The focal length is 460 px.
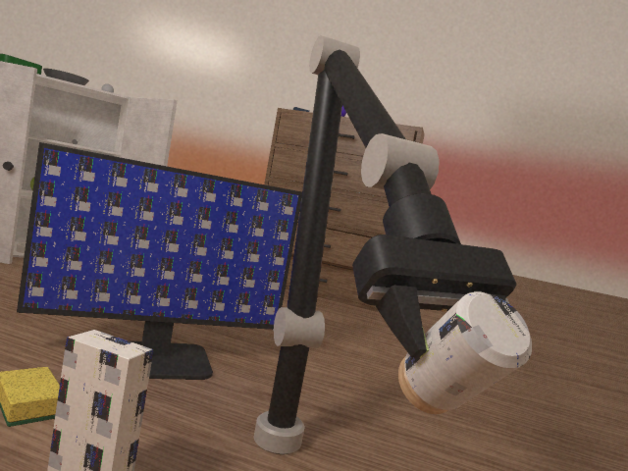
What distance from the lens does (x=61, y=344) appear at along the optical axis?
0.933 meters

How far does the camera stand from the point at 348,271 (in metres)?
1.778

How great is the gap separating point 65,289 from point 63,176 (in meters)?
0.211

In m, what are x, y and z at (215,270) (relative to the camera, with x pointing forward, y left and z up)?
(0.951, 0.205, -0.072)

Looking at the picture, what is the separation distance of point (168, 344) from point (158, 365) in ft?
0.191

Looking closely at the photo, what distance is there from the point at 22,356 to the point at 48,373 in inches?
6.52

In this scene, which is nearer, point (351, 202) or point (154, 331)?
point (154, 331)

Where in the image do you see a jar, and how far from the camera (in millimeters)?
[466,353], 317 millimeters

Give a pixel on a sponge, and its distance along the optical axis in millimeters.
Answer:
(27, 395), 656 millimeters

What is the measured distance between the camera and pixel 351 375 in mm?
1063

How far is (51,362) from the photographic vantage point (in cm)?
84.8

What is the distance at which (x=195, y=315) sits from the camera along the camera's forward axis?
95.0 cm

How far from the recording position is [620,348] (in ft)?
6.318

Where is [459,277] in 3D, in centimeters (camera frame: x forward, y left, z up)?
(38.3, -12.2, -3.5)

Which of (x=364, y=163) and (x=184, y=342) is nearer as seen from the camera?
(x=364, y=163)

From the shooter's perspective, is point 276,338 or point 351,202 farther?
point 351,202

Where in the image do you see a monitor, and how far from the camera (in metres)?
[155, 249], 0.902 metres

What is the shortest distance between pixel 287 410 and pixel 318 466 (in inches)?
3.59

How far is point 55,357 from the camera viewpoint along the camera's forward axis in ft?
2.858

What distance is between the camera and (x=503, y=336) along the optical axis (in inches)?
12.57
